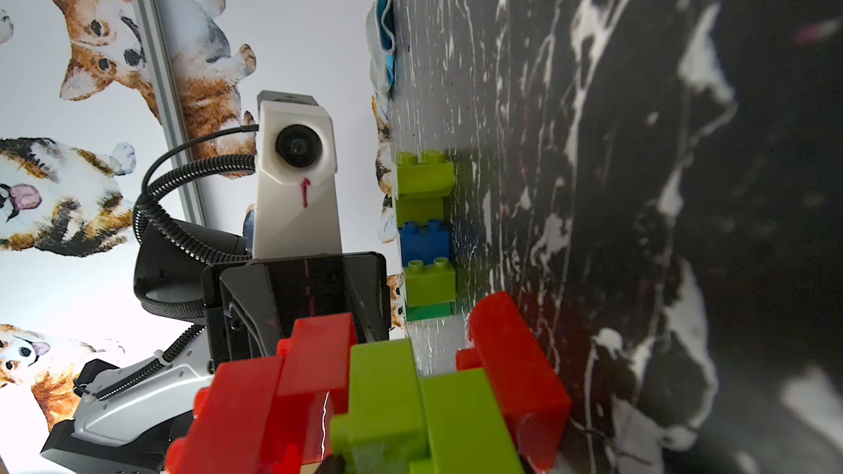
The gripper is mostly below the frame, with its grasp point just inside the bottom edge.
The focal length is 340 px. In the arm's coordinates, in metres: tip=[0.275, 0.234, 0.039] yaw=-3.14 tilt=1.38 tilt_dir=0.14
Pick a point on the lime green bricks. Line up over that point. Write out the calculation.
Lime green bricks: pixel (447, 442)
Spot straight below the gripper: (431, 472)
Error right in the picture ≈ 0.007 m
Error up in the picture ≈ 0.024 m
Picture right, in the arm's axes = (cos(yaw), sin(yaw)) = (cos(-3.14), sin(-3.14)) = (-1.000, -0.002)
Picture up, in the arm's axes = (-sin(yaw), cos(yaw)) = (0.002, -1.000)
Move = error right × picture right + error up × picture up = 0.007 × (-1.000, -0.002) + 0.024 × (0.002, -1.000) = (-0.007, -0.024) m
New position = tip + move = (0.275, 0.234) + (-0.007, -0.024) = (0.268, 0.210) m
Distance to move = √((-0.007)² + (-0.024)²) = 0.025 m
Lined up already (within 0.02 m)? 0.025 ≥ 0.02, so no
